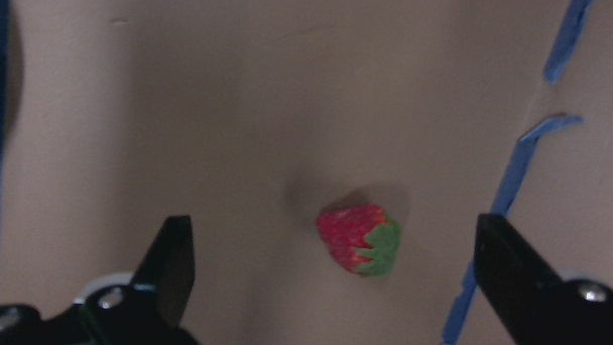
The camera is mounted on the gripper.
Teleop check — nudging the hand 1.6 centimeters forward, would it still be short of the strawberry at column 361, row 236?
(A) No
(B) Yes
B
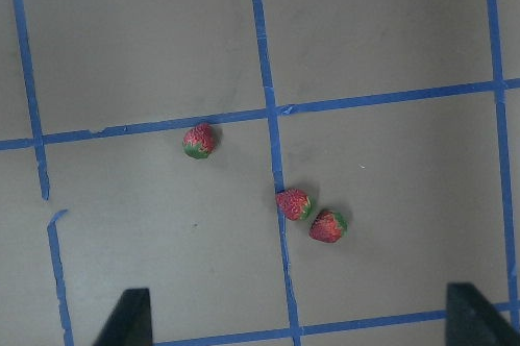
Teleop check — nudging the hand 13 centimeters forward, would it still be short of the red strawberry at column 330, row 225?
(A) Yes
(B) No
A
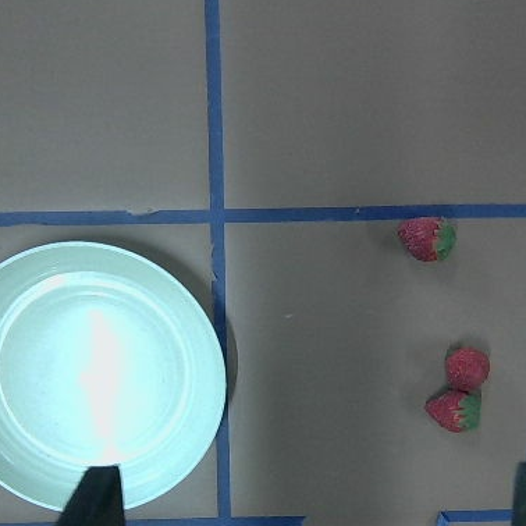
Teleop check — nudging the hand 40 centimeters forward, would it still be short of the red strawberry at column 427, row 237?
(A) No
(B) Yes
A
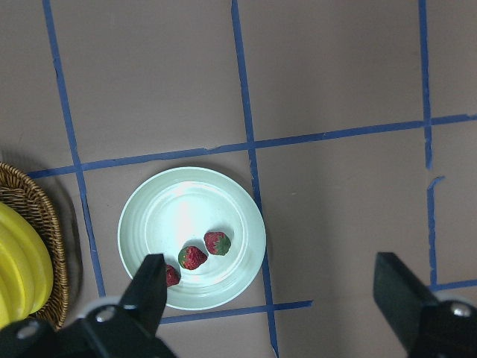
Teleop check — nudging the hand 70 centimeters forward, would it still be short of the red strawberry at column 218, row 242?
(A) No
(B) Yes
A
